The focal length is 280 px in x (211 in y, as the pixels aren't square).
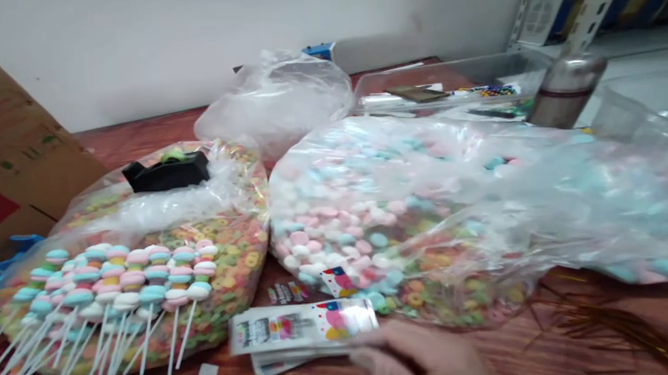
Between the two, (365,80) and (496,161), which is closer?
(496,161)

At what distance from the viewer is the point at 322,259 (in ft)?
1.32

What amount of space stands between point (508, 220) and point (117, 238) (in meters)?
0.54

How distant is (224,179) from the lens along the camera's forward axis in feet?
1.46

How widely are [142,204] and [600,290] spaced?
62.3 cm

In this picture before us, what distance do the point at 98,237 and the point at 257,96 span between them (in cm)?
41.2

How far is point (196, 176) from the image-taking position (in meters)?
0.45

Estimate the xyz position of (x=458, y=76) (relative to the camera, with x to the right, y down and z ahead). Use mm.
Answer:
(332, -405, 828)

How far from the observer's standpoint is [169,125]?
95.0 centimetres

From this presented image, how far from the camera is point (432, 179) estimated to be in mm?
436

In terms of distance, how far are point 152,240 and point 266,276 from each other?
0.20 m

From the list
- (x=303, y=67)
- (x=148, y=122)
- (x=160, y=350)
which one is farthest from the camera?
(x=148, y=122)

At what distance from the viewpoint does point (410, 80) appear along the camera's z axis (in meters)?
0.82

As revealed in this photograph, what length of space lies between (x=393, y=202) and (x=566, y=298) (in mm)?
229

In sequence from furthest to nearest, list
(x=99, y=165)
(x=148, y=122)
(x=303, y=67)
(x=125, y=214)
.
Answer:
(x=148, y=122)
(x=99, y=165)
(x=303, y=67)
(x=125, y=214)

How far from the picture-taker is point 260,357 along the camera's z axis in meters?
0.35

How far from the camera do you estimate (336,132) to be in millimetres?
471

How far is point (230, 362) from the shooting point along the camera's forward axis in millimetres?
350

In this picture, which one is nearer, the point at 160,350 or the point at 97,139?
the point at 160,350

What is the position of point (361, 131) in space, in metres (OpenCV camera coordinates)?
(0.041, -0.124, 0.474)

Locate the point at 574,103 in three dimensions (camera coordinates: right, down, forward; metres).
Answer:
(0.369, -0.178, 0.518)

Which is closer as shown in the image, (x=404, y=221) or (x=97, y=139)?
(x=404, y=221)

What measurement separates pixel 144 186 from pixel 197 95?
864 mm
